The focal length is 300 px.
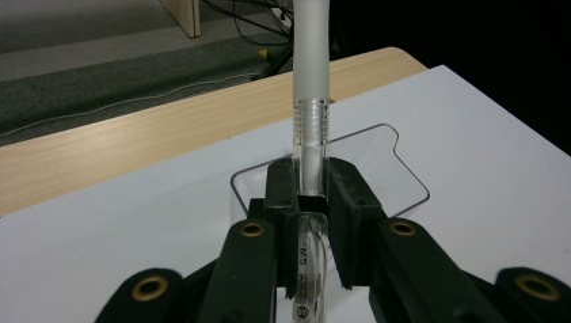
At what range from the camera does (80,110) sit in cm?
117.2

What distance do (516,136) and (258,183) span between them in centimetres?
37.2

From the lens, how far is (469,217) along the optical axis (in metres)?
0.31

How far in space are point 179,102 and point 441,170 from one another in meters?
0.33

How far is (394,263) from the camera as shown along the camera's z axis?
61mm

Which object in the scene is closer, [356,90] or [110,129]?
[110,129]

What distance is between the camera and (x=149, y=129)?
0.34m

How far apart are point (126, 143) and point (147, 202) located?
98 millimetres

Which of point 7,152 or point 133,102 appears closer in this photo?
point 7,152

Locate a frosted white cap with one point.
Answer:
[311, 101]

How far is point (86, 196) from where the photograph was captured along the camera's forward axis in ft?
0.83

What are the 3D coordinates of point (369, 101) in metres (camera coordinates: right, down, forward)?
(0.115, -0.083, 0.404)

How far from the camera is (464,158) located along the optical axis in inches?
14.33

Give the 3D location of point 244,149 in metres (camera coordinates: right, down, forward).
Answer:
(-0.043, -0.012, 0.315)

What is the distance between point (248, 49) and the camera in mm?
1643

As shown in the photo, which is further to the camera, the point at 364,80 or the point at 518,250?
the point at 364,80

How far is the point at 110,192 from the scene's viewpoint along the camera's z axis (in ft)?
0.85

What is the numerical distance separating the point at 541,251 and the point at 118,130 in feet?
1.53
